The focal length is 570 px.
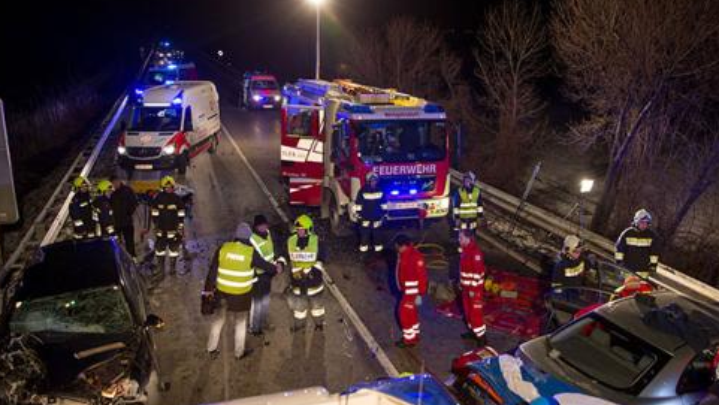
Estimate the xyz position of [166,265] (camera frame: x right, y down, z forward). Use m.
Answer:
(-3.18, 1.04, 9.60)

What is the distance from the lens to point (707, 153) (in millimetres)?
12221

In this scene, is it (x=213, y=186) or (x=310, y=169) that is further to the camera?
(x=213, y=186)

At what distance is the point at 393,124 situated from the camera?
10.9 metres

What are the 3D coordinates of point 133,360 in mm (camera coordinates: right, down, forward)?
(-2174, 1531, 5632)

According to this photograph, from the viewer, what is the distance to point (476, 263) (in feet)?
23.8

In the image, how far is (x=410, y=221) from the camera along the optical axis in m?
12.3

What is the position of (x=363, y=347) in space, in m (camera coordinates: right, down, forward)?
(0.06, 1.89, 7.43)

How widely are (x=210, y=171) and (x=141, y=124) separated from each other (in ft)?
7.42

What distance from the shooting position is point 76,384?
209 inches

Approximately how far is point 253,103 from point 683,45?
22.5 meters

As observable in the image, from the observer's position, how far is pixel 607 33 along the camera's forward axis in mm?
11647

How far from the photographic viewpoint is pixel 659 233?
1204 centimetres

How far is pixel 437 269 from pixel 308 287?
11.5 ft

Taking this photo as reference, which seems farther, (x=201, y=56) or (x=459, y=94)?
(x=201, y=56)

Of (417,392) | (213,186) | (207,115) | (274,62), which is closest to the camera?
(417,392)

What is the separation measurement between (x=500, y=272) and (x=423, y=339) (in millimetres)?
2581

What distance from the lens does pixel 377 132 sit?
10.8 metres

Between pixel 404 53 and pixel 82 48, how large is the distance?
2502 inches

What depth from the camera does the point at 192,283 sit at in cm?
934

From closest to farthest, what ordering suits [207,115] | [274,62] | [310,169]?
1. [310,169]
2. [207,115]
3. [274,62]

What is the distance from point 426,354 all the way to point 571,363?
2.60 meters

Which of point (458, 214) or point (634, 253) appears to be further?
point (458, 214)
